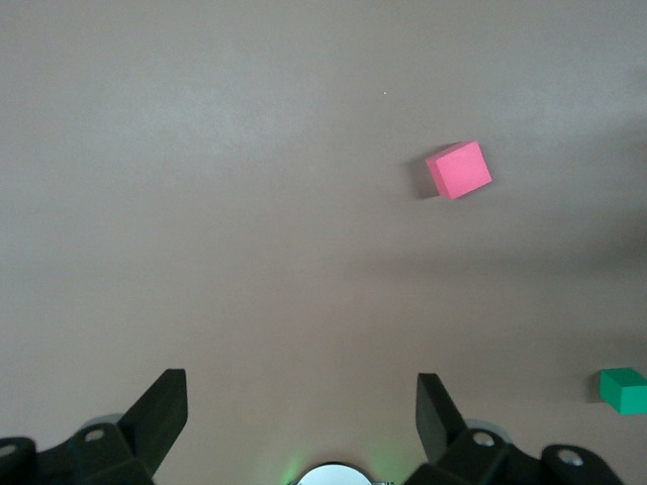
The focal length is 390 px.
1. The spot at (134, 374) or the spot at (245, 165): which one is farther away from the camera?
the spot at (134, 374)
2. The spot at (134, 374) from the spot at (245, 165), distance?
41.4cm
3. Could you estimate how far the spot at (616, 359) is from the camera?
64.4cm
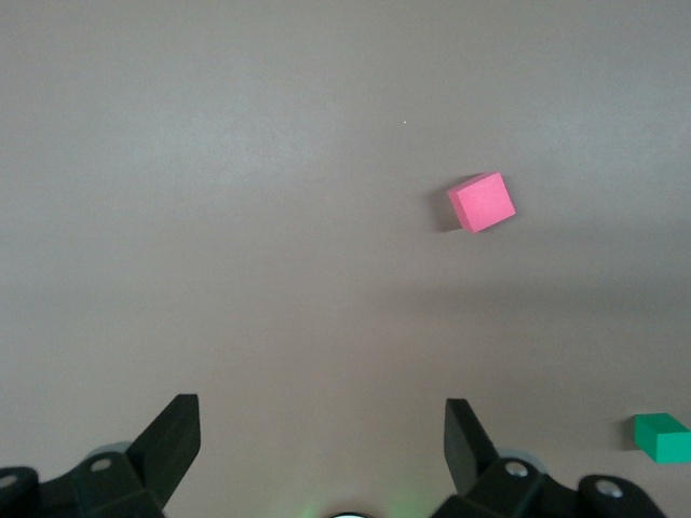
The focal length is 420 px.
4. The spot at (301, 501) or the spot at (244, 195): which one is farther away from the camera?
the spot at (301, 501)
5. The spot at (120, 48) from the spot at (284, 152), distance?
26.4cm
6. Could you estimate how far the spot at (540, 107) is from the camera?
56.7cm
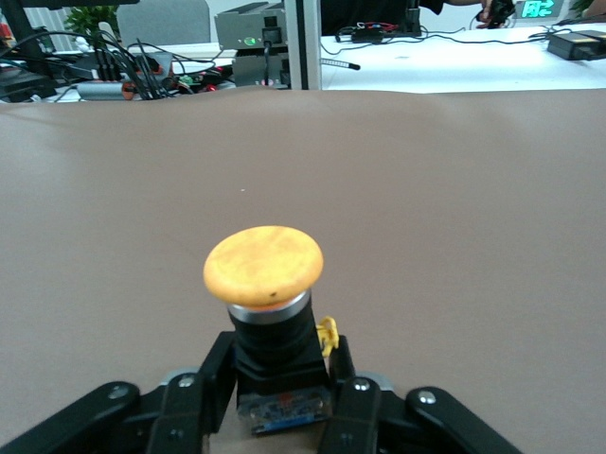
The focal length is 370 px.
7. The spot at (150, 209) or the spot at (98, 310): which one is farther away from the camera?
the spot at (150, 209)
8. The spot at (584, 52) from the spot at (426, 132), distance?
54.8cm
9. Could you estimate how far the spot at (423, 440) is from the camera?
10.2cm
